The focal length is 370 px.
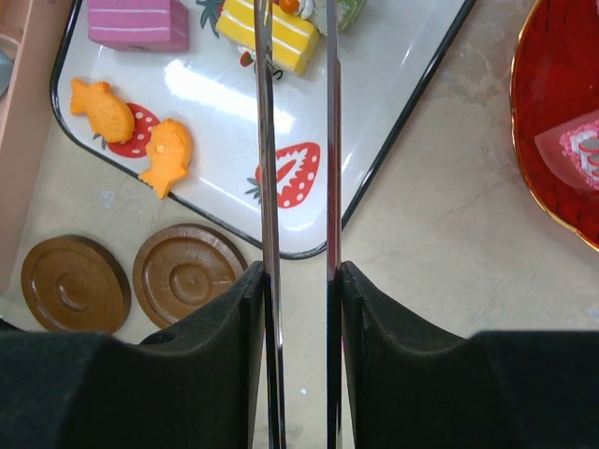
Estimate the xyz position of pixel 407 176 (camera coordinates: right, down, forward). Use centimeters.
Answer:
(7.9, -4.1, 28.6)

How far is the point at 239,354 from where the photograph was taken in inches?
3.12

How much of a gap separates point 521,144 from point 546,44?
71mm

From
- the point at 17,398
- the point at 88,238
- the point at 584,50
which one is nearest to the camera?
the point at 17,398

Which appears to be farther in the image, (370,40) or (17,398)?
(370,40)

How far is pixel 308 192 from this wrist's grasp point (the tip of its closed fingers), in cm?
15.4

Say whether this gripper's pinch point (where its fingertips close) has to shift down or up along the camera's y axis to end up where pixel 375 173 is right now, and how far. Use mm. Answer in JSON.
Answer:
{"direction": "up", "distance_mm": 57}

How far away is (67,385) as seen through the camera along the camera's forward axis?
0.031 m

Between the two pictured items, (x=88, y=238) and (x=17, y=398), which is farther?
(x=88, y=238)

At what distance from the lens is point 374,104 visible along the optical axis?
0.274 m

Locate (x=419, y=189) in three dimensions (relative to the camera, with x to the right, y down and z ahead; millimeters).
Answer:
(89, -31, 287)

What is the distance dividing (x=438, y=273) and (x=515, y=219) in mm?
71

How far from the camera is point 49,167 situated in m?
0.333

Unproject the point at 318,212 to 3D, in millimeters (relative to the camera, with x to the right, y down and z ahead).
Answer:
(10, -13, 299)

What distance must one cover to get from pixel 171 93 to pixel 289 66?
107 mm

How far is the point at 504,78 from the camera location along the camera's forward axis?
0.261 meters

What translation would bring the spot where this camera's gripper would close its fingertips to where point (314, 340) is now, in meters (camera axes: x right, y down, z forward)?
(0.009, 0.085, 0.181)

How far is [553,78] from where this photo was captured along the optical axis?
0.252m

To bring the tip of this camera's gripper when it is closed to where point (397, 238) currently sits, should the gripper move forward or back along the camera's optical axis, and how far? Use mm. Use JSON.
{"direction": "forward", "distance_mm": 149}

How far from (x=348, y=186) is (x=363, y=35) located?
110 mm

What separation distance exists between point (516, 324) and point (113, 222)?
1.185 ft

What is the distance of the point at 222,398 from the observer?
0.066 metres

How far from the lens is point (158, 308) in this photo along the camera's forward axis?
1.103ft

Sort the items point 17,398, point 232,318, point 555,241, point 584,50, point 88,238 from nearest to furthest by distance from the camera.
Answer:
1. point 17,398
2. point 232,318
3. point 584,50
4. point 555,241
5. point 88,238

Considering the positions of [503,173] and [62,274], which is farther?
[62,274]

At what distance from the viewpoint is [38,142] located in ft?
1.051

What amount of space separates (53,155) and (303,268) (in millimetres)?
249
